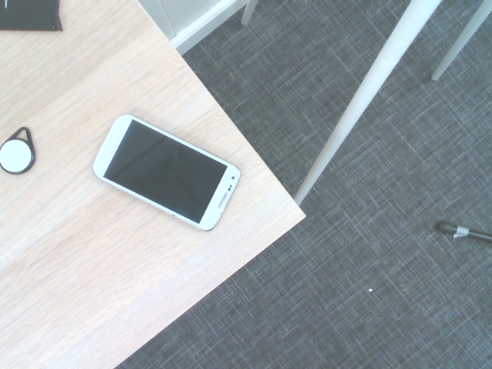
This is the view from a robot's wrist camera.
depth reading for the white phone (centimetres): 43.4
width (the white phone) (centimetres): 6.7
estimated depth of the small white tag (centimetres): 43.9
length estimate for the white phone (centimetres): 12.8
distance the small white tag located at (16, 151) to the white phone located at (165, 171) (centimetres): 14.1
